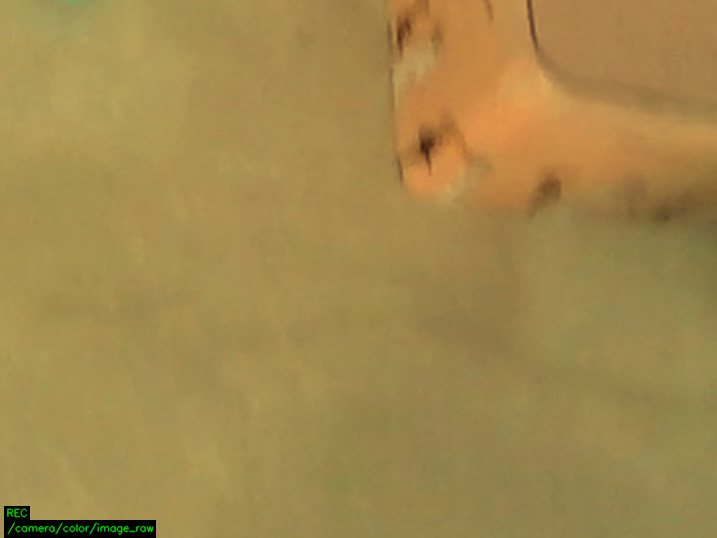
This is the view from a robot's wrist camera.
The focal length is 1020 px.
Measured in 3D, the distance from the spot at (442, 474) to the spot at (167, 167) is 0.126 m.
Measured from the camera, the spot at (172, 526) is 0.283 m away.
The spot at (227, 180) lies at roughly 0.318 m from the camera.
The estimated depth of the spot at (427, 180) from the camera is 0.339 m.
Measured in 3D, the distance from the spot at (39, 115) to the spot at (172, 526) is 0.124 m.
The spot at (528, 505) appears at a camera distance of 0.330 m.
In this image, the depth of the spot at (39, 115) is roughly 0.298 m.
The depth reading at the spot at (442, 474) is 0.321 m.
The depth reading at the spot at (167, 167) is 0.311 m.
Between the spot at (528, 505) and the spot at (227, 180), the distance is 0.139 m.
